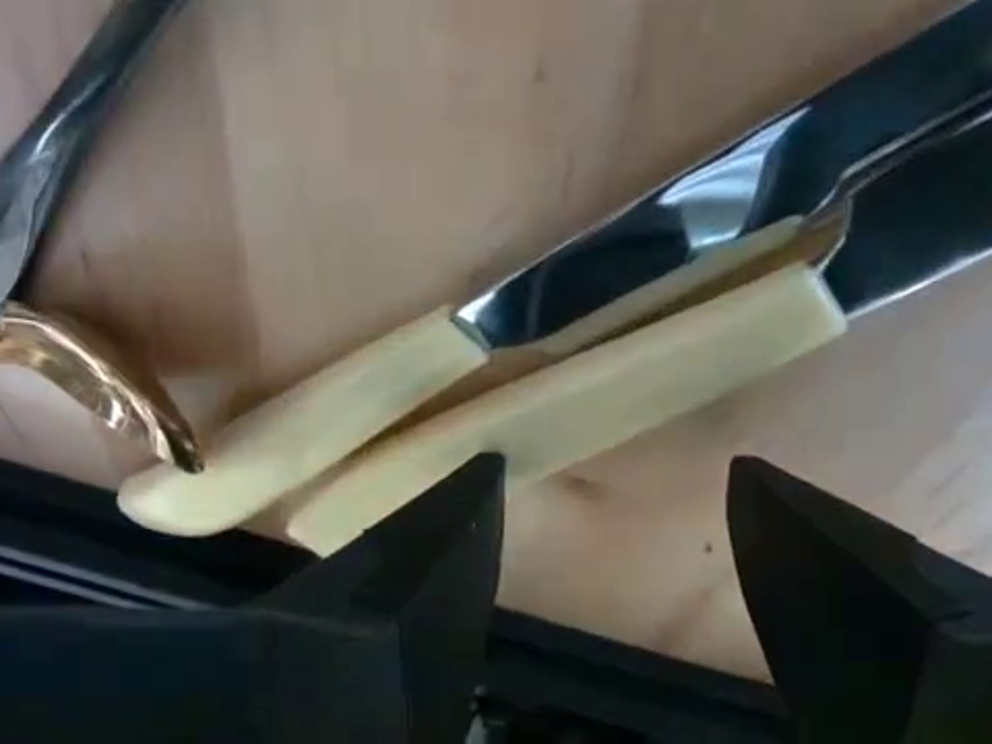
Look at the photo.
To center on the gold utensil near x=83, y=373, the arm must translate left.
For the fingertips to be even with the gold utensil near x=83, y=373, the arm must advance 15 mm.
